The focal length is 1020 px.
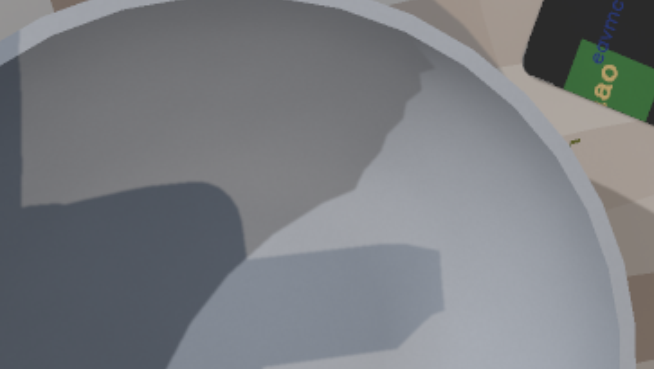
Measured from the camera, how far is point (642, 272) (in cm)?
21.2

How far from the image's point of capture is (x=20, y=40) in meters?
0.16

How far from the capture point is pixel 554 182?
17.6 centimetres

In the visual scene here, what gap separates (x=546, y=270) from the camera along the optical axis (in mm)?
188

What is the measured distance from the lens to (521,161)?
0.18 m

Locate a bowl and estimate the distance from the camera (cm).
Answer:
[227,287], 20.1 cm

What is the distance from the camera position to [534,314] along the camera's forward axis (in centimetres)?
19.3
